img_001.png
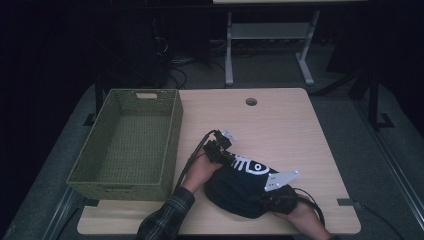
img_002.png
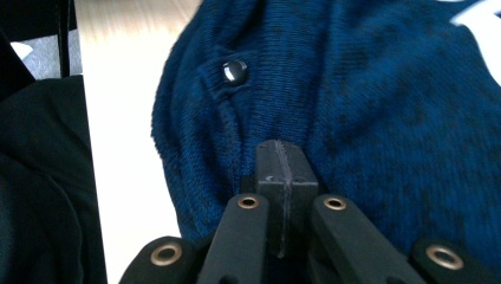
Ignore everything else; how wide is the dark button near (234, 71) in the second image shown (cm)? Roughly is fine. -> 1 cm
